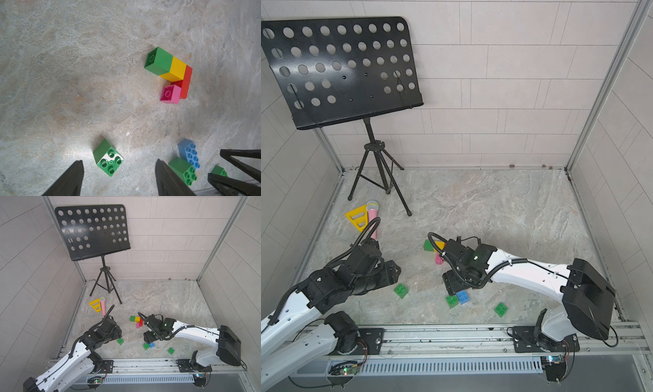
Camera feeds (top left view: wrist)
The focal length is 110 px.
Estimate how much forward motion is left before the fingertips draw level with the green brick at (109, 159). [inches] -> 1.8
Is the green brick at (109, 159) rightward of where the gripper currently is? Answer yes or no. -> No
